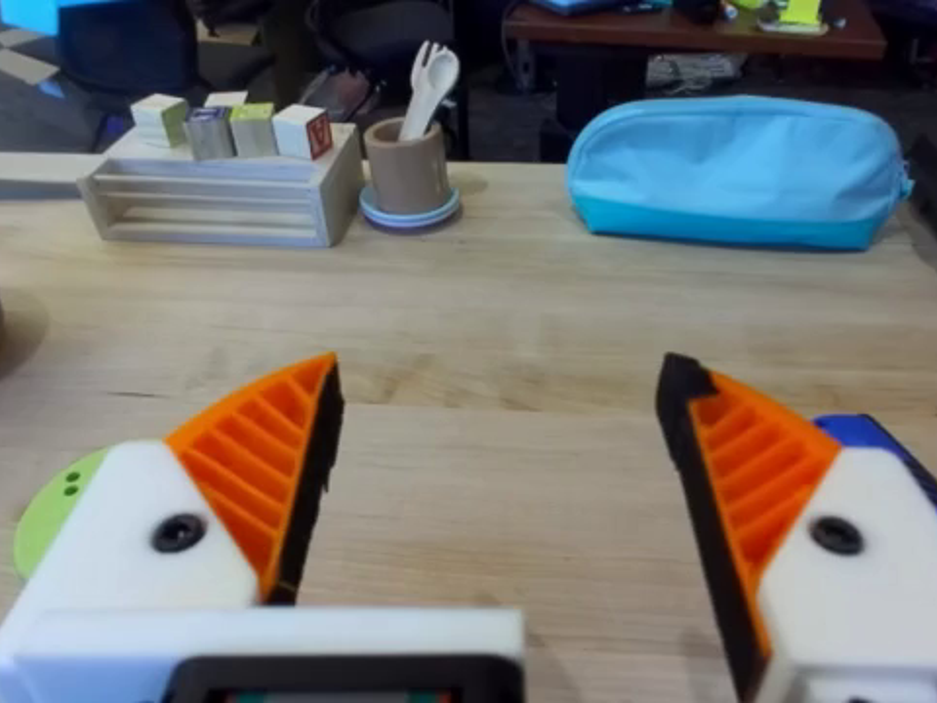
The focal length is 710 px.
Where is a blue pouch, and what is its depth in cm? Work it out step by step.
Position in the image: (744, 168)
Edges: (569, 161), (906, 178)
Apparent span = sqrt((906 - 569)^2 + (178 - 161)^2) = 337 px
Physical span ≈ 23.8 cm
Depth = focal length * physical span / apparent span = 710 * 23.8 / 337 = 50.1 cm
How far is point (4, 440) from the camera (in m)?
0.39
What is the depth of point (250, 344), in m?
0.45
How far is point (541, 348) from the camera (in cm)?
44.3
